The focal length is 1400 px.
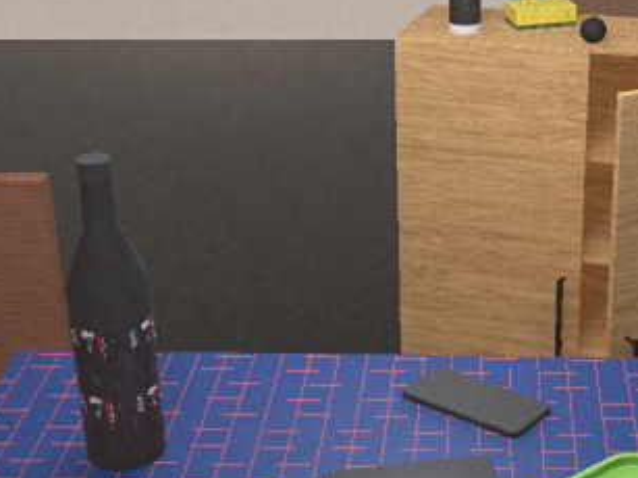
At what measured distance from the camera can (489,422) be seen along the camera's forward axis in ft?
4.493

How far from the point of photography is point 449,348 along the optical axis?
2.481 m

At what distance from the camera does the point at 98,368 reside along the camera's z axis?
1.296 m

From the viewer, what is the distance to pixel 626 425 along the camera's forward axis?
1.368 meters

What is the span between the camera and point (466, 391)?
1.428 m

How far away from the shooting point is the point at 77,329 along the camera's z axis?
1.290 m

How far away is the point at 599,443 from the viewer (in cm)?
133.9
